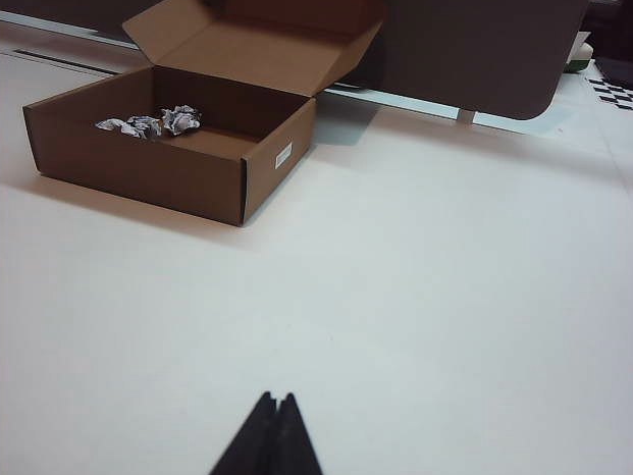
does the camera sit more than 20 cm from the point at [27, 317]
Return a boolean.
True
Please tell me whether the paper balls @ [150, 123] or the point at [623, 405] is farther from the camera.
paper balls @ [150, 123]
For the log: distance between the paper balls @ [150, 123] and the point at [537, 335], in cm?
41.6
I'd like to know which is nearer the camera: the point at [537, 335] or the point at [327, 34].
point at [537, 335]
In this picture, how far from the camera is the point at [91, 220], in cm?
37.9
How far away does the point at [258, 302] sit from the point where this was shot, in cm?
32.3
